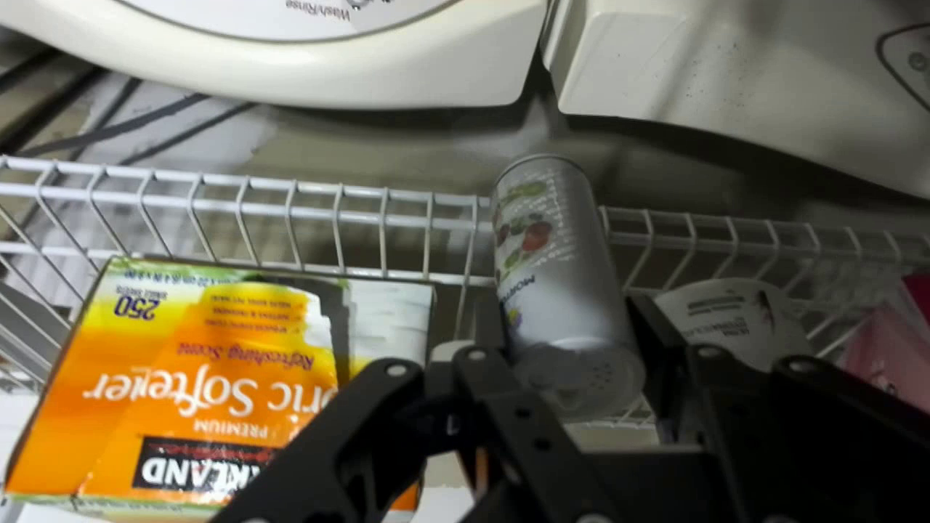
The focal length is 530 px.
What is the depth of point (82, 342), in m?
0.265
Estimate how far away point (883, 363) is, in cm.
32.4
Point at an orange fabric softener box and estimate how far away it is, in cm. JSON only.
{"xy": [204, 378], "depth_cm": 24.8}
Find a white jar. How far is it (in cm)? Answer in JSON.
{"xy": [734, 319], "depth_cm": 29.6}
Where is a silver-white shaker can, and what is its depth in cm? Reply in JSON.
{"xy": [552, 247], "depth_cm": 16.6}
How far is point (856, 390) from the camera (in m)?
0.110
